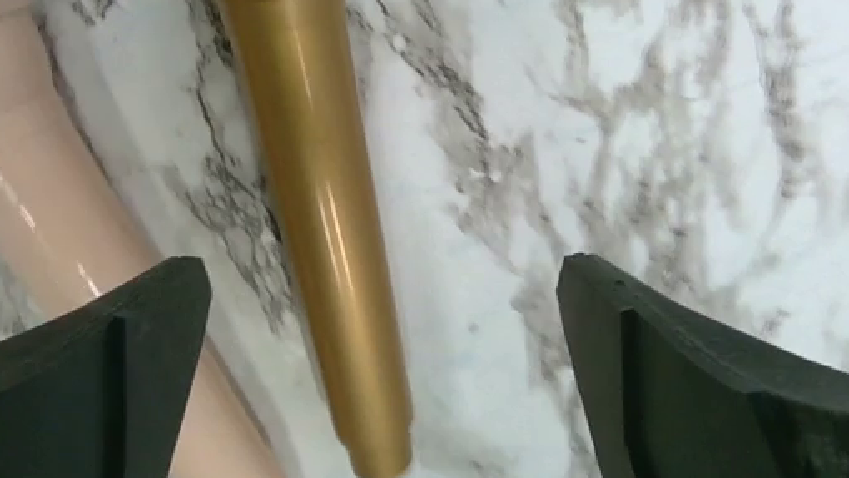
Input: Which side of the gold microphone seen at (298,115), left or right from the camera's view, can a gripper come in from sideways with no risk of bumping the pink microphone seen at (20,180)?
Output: Right
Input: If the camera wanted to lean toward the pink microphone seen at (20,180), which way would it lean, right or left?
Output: Left
